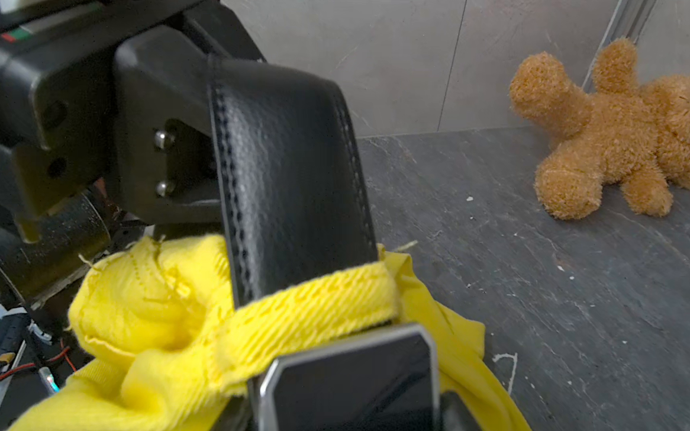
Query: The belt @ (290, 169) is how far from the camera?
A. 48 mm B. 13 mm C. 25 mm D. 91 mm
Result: D
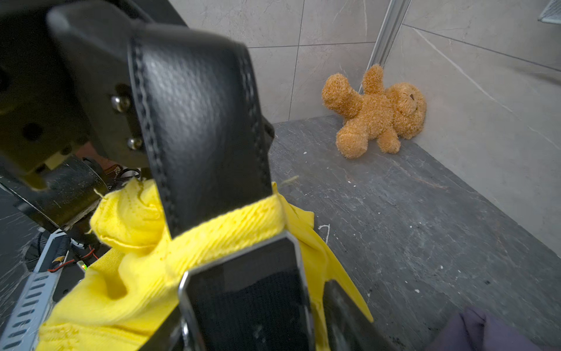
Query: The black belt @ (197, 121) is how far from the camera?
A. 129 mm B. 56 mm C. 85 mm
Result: B
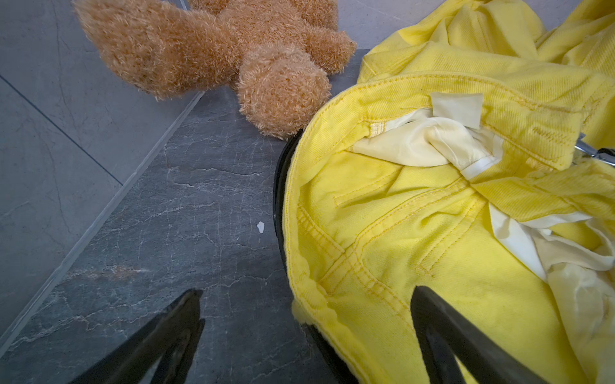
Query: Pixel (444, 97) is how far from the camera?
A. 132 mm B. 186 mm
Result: B
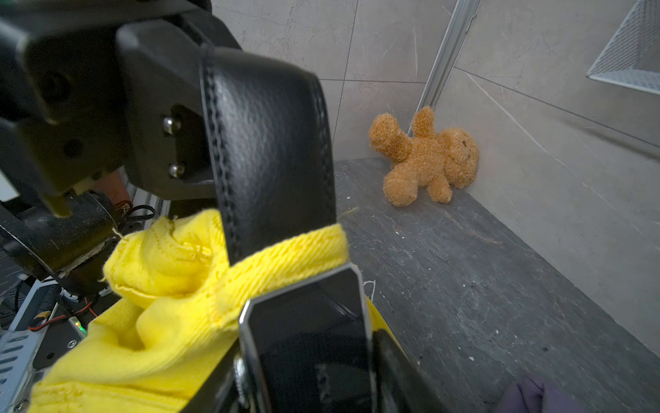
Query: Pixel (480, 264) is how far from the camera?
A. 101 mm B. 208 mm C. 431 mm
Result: C
